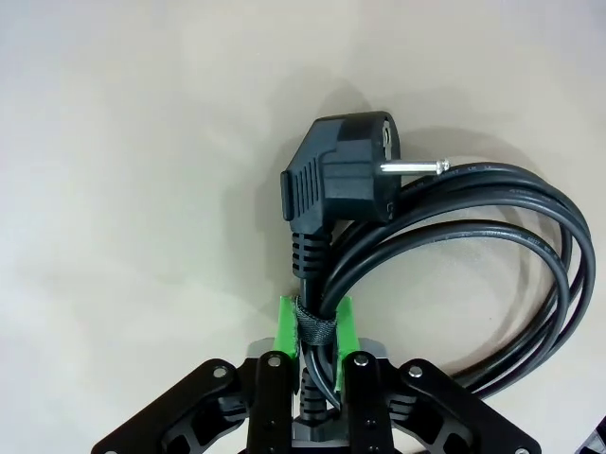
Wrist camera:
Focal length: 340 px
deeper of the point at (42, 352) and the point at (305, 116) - the point at (42, 352)
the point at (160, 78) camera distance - 12.0 centimetres
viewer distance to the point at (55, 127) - 12.5 centimetres
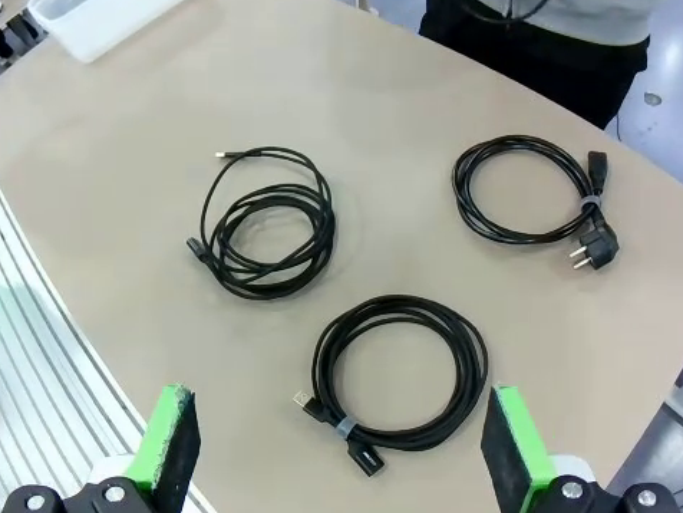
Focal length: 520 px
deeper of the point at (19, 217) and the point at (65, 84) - the point at (65, 84)
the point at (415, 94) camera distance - 64.4 centimetres
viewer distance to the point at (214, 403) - 47.3 centimetres
